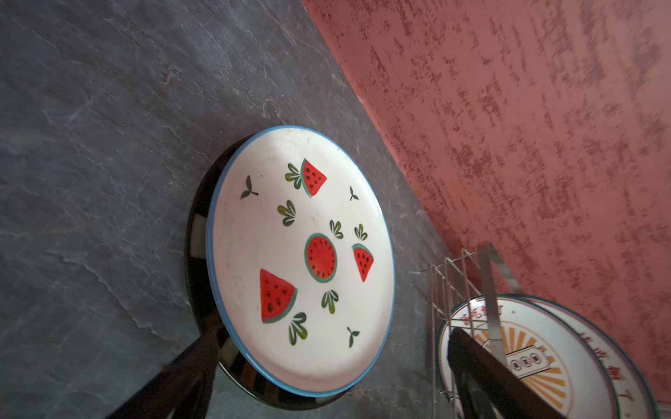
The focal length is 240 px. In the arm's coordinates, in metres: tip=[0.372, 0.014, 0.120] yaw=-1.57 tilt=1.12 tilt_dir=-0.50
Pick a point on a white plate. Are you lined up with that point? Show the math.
White plate: pixel (306, 317)
Spot straight below the gripper: (246, 340)
Gap right in the image ≈ 0.052 m
Gap up in the image ≈ 0.013 m
Image right, in the arm's axes = (cos(yaw), sin(yaw)) = (cos(-1.57), sin(-1.57)) = (0.001, -1.000)
Image up, in the arm's axes = (-sin(yaw), cos(yaw)) = (1.000, 0.001)
Move = gap right · image right + gap up · image up = 0.052 · (0.001, -1.000) + 0.013 · (1.000, 0.001) = (0.013, -0.052) m
Goal = tip + move = (0.372, 0.014) + (0.013, -0.052) = (0.385, -0.038) m
Distance to move = √(0.013² + (-0.052)²) = 0.054 m
Lined up (within 0.02 m)? 0.054 ≥ 0.02, so no
